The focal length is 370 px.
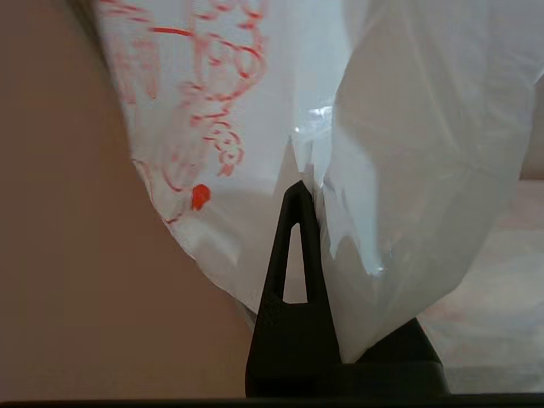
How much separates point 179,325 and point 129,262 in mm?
95

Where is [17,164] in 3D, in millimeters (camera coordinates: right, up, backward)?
(-225, 35, -333)

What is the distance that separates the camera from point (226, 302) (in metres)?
0.48

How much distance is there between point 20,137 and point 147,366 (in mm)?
255

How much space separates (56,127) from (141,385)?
273 mm

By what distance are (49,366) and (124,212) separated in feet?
0.51

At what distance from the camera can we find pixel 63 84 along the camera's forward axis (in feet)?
1.22

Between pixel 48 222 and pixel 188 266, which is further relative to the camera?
pixel 188 266

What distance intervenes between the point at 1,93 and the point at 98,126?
0.08 metres

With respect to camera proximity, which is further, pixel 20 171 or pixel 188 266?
pixel 188 266

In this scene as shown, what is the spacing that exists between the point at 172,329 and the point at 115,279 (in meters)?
0.09

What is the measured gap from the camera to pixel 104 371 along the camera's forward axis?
360 millimetres

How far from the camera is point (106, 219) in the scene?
0.38 meters

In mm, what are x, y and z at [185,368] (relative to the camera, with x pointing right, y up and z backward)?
(-99, -188, -423)

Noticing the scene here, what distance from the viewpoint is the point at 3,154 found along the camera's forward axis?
1.072ft

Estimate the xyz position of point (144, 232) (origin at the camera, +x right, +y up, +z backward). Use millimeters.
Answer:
(-140, -31, -410)

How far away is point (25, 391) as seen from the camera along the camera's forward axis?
12.36 inches

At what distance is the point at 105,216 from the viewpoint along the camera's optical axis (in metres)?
0.38

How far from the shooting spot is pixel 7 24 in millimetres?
343

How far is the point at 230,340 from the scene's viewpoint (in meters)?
0.47
